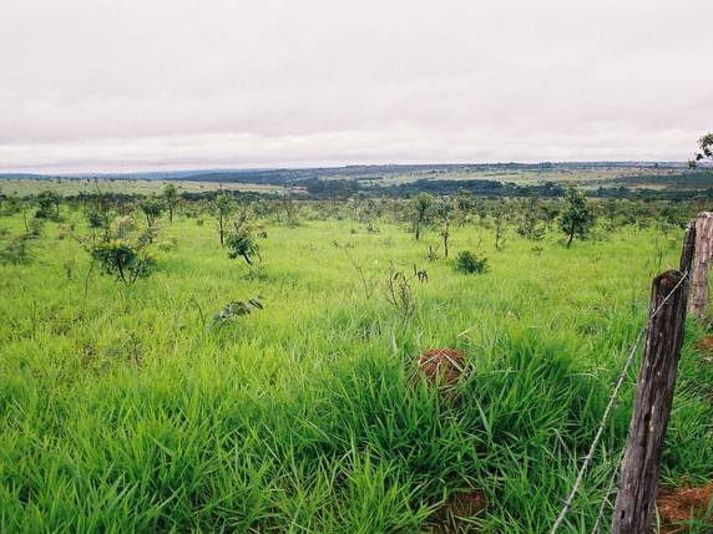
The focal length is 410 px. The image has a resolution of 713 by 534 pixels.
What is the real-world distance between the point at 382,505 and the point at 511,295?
6.50 m

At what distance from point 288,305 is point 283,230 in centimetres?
1880

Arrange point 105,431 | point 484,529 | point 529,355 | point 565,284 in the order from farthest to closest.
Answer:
1. point 565,284
2. point 529,355
3. point 105,431
4. point 484,529

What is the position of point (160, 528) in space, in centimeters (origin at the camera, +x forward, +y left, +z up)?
(230, 111, -147)

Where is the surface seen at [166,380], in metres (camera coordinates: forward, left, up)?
(3.41, 1.59, -0.95)

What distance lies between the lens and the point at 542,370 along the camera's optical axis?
324 centimetres

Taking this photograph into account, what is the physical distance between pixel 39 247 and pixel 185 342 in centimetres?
1289

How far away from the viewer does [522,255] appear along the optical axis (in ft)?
50.3

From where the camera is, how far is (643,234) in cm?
2541

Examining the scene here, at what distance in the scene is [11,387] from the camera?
12.4ft

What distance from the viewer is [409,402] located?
2889mm

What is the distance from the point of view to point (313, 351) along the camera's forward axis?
4286 millimetres

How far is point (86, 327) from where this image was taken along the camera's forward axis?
5754 mm

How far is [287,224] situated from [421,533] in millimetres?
27754

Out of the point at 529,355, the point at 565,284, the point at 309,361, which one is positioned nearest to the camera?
the point at 529,355

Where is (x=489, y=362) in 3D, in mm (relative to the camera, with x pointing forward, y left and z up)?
(3126, -1019, -738)

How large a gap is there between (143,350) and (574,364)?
4.42m

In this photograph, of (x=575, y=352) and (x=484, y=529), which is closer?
(x=484, y=529)

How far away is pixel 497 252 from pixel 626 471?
1550 centimetres

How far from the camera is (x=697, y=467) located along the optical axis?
2.75 meters

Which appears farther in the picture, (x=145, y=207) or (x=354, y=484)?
(x=145, y=207)

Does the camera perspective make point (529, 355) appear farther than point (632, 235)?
No

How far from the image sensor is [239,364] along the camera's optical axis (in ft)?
13.2
